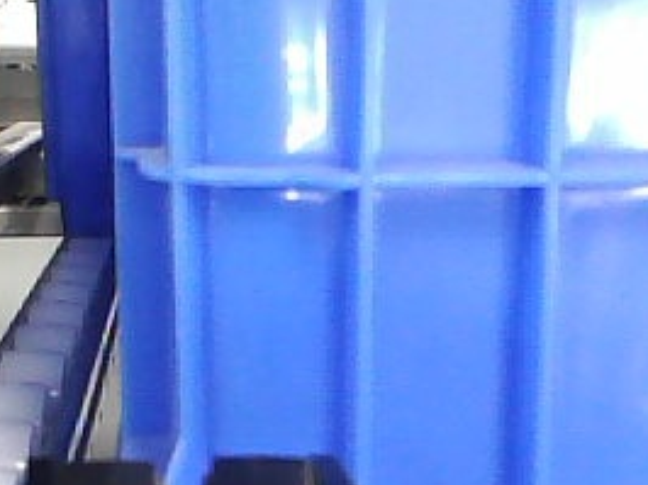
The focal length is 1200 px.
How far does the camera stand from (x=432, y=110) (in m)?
0.201

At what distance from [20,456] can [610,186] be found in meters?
0.205

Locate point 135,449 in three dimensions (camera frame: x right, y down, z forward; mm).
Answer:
(-42, 47, 269)

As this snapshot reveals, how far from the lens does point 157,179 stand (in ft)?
0.681

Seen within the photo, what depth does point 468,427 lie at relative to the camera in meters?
0.217

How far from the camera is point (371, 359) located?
207 mm

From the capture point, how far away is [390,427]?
0.711 feet

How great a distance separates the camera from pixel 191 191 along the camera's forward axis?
0.200 metres

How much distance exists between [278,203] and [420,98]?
0.029m

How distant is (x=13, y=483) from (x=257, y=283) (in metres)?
0.140

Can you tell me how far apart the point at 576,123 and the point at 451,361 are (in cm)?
4.6

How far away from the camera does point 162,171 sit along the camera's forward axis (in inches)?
7.98

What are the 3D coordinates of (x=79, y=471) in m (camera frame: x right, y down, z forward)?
(-0.021, 0.020, 0.105)

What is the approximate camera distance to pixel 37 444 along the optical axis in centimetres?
36.3

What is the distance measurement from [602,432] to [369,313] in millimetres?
49

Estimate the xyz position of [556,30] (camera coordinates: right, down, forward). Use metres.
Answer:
(0.036, -0.033, 0.193)

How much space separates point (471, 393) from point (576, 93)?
0.178ft

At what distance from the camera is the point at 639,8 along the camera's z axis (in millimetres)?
200
